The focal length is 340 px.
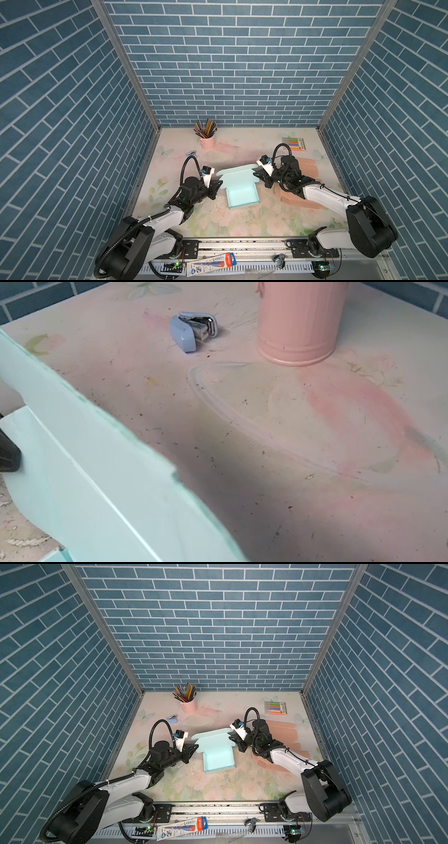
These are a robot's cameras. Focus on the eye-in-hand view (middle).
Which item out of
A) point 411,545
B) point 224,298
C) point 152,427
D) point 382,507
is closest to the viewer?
point 411,545

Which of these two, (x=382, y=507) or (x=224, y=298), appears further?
(x=224, y=298)

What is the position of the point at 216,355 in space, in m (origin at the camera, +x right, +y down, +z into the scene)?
(-0.012, -0.073, 0.447)

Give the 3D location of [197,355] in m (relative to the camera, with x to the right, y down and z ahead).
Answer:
(-0.036, -0.074, 0.450)

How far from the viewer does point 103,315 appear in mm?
543

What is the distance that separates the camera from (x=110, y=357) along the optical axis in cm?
45.8

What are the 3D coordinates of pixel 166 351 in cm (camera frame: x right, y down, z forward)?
(-7.8, -8.2, 46.2)

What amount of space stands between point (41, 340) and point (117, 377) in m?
0.17

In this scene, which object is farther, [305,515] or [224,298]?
[224,298]

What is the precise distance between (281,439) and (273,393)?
2.61 inches

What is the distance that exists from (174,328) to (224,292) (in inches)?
5.64

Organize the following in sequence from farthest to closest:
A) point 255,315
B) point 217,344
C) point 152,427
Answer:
point 255,315 → point 217,344 → point 152,427

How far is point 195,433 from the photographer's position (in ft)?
1.15

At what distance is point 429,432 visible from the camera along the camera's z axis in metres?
0.34

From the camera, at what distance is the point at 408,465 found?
0.31 metres

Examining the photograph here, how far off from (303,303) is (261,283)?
2.00 inches

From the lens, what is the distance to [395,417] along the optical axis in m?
0.36

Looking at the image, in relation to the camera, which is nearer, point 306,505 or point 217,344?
point 306,505

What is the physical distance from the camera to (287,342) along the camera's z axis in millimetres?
407

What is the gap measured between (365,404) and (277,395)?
8.7cm

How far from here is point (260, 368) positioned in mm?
424

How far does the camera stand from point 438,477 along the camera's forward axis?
0.995ft

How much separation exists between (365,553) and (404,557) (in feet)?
0.09
